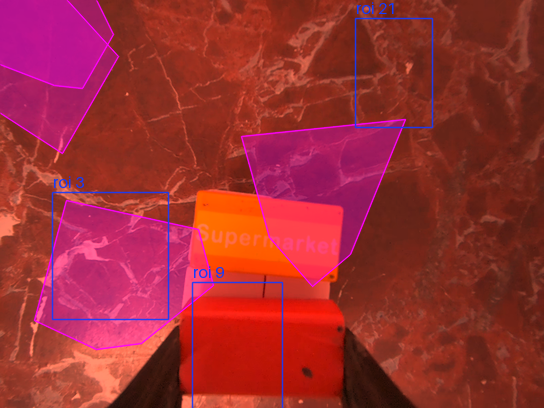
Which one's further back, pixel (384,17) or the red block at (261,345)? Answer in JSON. {"value": "pixel (384,17)"}
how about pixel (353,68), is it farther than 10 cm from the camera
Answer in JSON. {"value": true}
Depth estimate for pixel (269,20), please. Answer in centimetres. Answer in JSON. {"value_cm": 13.7}
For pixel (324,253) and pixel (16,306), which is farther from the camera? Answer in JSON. {"value": "pixel (16,306)"}
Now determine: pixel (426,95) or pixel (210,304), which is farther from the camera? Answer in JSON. {"value": "pixel (426,95)"}
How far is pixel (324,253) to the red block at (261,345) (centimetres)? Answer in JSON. {"value_cm": 3.9}
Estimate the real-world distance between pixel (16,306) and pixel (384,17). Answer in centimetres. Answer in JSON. {"value_cm": 26.4}
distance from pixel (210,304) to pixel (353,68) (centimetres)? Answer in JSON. {"value_cm": 14.3}
